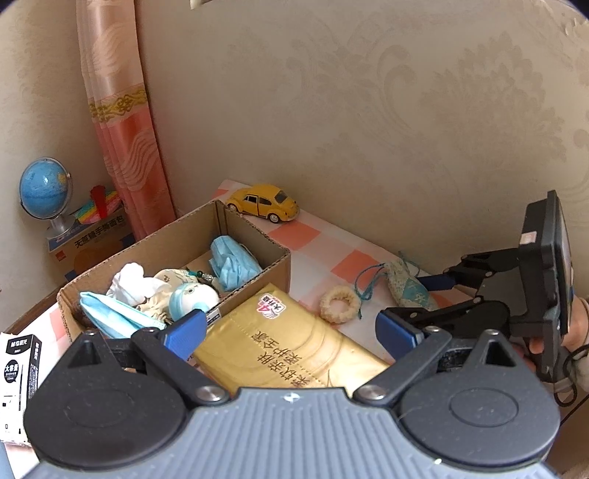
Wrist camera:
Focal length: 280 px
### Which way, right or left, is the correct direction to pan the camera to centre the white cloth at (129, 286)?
Left

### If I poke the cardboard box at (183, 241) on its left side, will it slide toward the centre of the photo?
Yes

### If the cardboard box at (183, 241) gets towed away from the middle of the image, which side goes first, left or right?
Left

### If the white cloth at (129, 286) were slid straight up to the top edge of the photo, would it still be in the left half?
Yes

